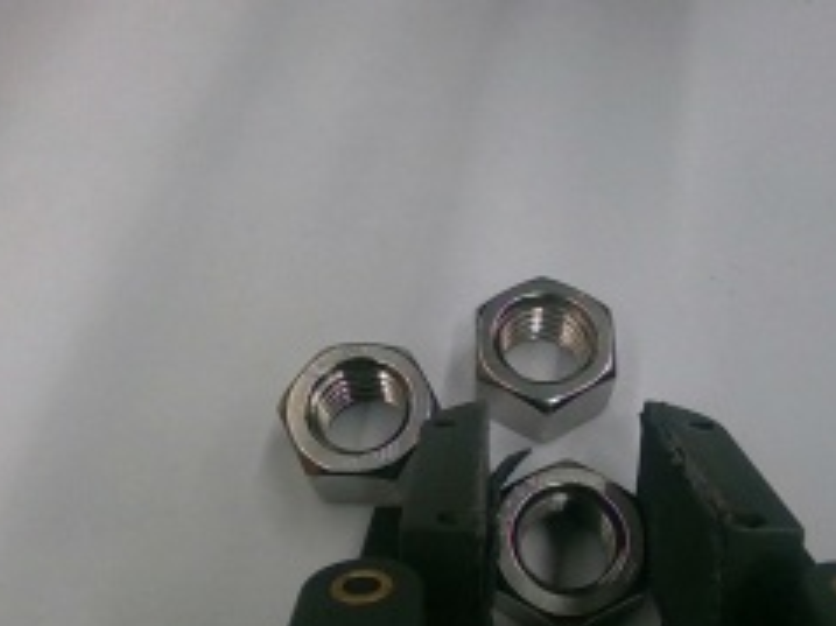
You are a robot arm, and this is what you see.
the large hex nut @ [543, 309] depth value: 0.117 m
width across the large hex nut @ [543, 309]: 0.020 m
